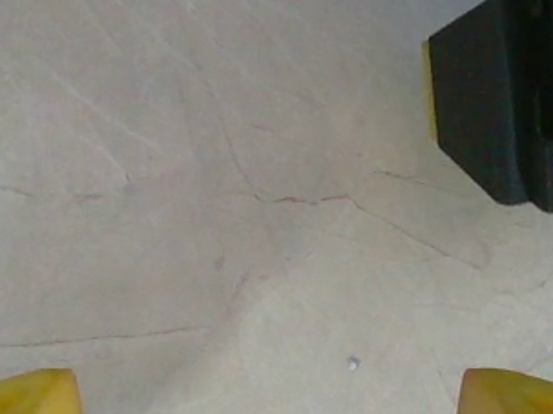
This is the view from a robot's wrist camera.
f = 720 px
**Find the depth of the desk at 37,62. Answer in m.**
It's roughly 0.253 m from the lens.

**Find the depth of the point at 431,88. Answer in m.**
It's roughly 0.223 m from the lens.

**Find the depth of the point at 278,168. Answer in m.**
It's roughly 0.270 m from the lens.

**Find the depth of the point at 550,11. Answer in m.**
It's roughly 0.174 m from the lens.

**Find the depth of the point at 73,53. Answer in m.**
It's roughly 0.257 m from the lens.

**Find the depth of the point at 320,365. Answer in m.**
It's roughly 0.264 m from the lens.

